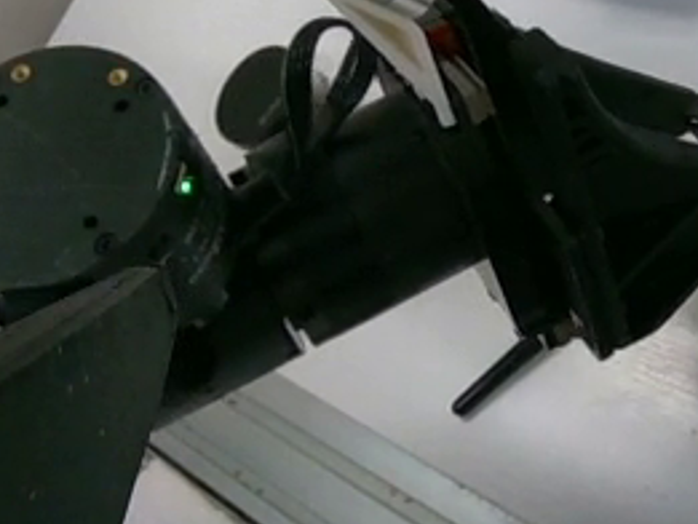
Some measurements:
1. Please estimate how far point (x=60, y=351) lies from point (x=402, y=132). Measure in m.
Straight line: 0.173 m.
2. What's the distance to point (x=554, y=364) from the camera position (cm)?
About 44.5 cm.
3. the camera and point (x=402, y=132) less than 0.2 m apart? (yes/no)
No.
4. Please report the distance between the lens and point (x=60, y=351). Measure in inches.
Its depth is about 4.8 in.
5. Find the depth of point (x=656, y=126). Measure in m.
Estimated at 0.348 m.
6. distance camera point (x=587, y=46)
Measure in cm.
The depth is 49.0 cm.
